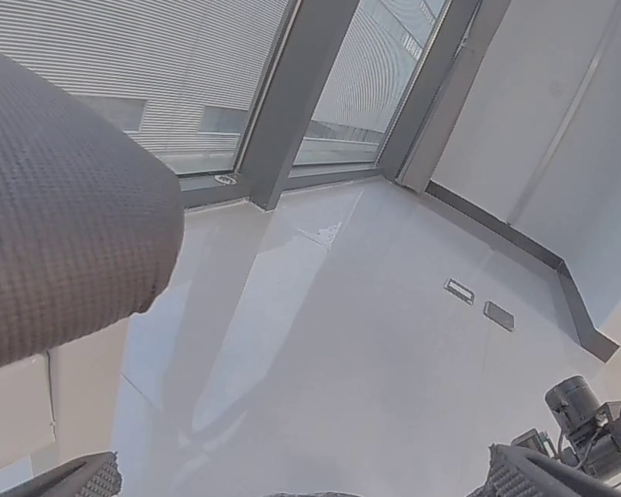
camera depth of point (522, 471) (centimeters)	7.5
distance camera to point (79, 449) (centimeters)	12.9
true distance point (510, 149) to point (512, 163) (centimeters)	8.7
point (512, 163) camera depth (centimeters)	221.2
camera range to point (258, 142) (centimeters)	120.9
nearer to lens (point (510, 149) / point (141, 352))	point (141, 352)
distance from camera to point (232, 396) (centimeters)	60.3
